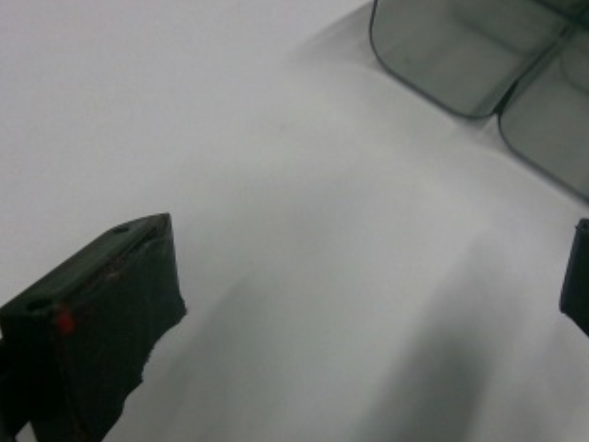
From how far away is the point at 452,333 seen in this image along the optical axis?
0.360 feet

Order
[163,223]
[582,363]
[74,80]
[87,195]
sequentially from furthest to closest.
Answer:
[74,80]
[87,195]
[582,363]
[163,223]

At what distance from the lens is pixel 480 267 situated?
12.0 centimetres

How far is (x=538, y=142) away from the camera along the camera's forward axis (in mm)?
146

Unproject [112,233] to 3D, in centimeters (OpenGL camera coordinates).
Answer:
(-3.5, -0.2, -8.2)

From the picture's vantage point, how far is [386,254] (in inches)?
4.77

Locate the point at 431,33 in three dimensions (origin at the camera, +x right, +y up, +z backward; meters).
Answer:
(0.061, 0.083, -0.175)

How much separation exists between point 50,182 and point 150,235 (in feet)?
0.223

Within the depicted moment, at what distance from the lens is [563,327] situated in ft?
0.367

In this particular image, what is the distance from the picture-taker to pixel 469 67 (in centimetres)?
16.5

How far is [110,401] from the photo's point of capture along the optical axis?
2.60 inches

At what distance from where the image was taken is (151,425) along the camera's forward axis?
0.097 m

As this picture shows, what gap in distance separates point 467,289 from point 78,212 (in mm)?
116

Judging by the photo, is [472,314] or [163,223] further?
[472,314]

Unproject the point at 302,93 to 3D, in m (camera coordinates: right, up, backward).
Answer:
(0.004, 0.048, -0.154)

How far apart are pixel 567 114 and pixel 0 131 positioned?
8.08 inches

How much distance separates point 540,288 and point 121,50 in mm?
171

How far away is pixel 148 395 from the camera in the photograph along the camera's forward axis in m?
0.100

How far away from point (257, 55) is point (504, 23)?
12.0cm

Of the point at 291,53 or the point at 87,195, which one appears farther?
the point at 291,53

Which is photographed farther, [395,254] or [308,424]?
[395,254]

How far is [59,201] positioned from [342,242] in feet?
0.278

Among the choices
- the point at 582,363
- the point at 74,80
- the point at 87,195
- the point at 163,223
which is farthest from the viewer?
the point at 74,80
